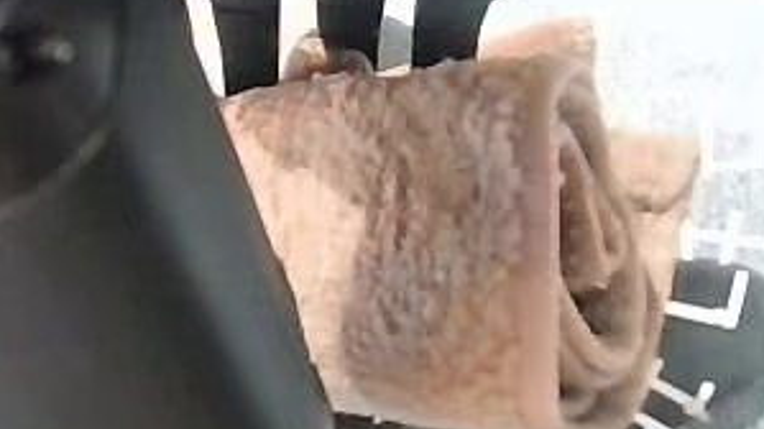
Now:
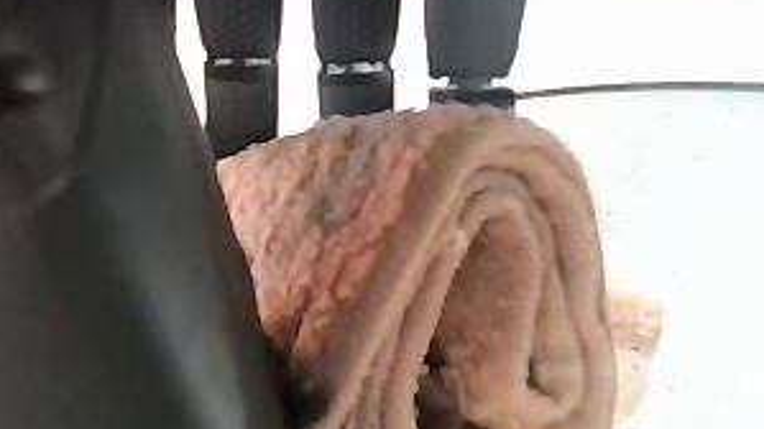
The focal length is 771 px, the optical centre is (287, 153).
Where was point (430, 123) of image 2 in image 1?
moved
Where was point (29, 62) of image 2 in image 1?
on the gripper
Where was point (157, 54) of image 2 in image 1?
on the gripper
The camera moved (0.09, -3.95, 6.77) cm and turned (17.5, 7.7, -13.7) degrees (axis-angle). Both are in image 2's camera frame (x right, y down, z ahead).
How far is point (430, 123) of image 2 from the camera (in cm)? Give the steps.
Same point in image 1: it moved, so can't triangulate
Depth ≈ 7.6 cm
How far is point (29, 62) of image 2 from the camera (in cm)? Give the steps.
Same point in image 1: it moves with the camera, so can't triangulate
Depth ≈ 5.2 cm
